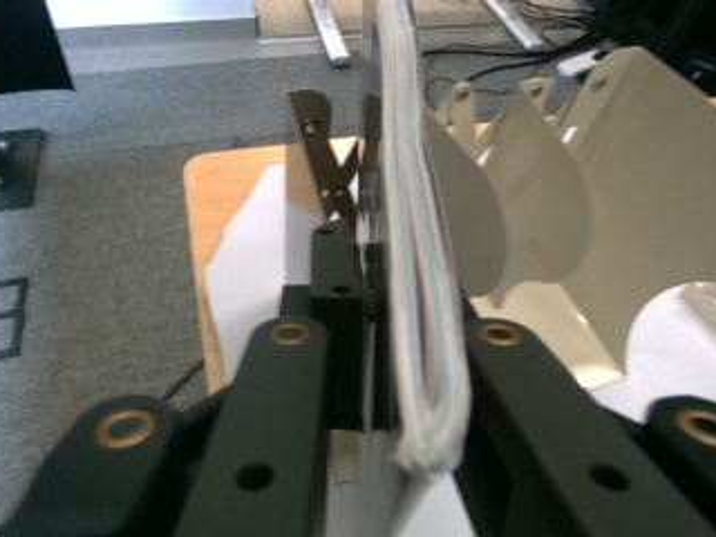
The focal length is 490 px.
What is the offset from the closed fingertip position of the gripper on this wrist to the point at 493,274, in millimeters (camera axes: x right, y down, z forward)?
(61, -4, 129)

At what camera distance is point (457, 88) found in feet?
0.896

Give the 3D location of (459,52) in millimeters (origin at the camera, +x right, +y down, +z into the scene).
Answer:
(380, -812, 1833)

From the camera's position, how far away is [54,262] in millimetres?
1086

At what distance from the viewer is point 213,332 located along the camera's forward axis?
339mm

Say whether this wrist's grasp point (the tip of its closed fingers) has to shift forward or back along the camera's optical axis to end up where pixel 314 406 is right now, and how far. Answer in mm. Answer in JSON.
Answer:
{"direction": "back", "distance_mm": 53}

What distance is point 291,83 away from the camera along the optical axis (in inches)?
62.74

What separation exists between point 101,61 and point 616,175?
1719 millimetres

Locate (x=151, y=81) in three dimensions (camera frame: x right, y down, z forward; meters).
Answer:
(-0.668, -0.603, 1.520)

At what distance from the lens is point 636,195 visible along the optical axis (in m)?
0.306

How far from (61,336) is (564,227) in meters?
1.043

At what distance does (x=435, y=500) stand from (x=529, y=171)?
20.0 cm

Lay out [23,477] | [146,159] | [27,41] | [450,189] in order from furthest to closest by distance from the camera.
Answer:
1. [146,159]
2. [27,41]
3. [23,477]
4. [450,189]

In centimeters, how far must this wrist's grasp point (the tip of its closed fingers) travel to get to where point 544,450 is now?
6.3

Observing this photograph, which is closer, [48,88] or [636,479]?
[636,479]

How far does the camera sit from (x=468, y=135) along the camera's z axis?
301mm

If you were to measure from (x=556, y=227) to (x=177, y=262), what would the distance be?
1009mm

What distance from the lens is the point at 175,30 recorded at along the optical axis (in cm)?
159.4

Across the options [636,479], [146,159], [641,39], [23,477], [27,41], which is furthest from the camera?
[641,39]

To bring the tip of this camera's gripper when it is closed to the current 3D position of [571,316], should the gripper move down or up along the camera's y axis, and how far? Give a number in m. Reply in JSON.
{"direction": "down", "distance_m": 0.030}

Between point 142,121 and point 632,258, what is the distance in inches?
56.00

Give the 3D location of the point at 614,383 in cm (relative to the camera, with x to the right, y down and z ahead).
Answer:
(17.8, 8.0, 34.6)

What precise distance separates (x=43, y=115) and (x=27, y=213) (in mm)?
395

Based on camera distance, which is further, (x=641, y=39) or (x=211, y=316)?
(x=641, y=39)

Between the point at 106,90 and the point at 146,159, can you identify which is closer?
the point at 146,159

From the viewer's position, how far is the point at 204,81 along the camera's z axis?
1.546 metres

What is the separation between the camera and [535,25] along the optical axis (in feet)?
6.617
